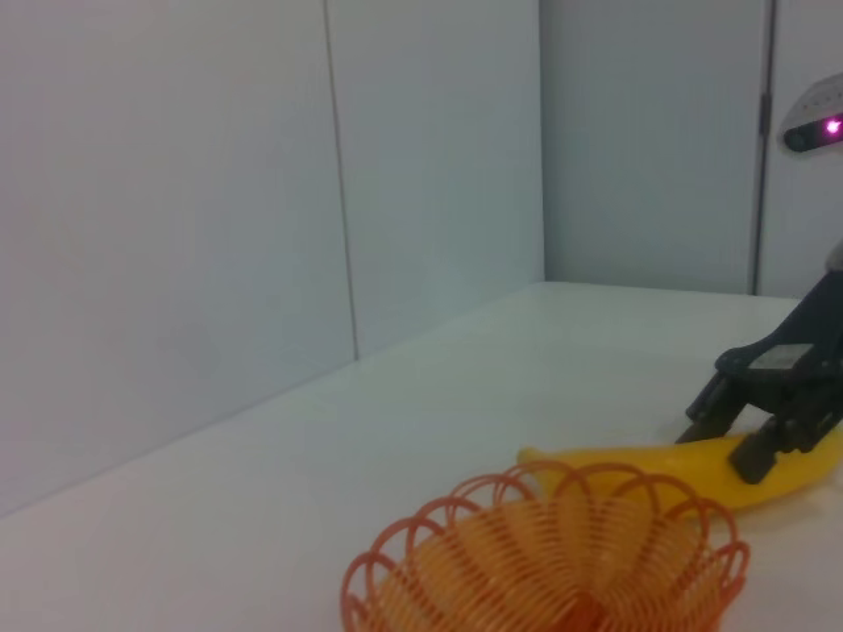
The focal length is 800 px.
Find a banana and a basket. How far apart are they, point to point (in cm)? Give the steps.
Banana: pixel (698, 464), depth ~ 42.5 cm
Basket: pixel (553, 560), depth ~ 36.5 cm
Gap in the image plane ~ 9.3 cm
Depth gap = 42.5 - 36.5 = 6.0 cm
Straight-line distance = sqrt(gap in the image plane**2 + depth gap**2) = sqrt(9.3**2 + 6.0**2) = 11.1 cm
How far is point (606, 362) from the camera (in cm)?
69.8
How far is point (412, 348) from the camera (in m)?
0.785
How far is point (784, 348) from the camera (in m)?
0.447
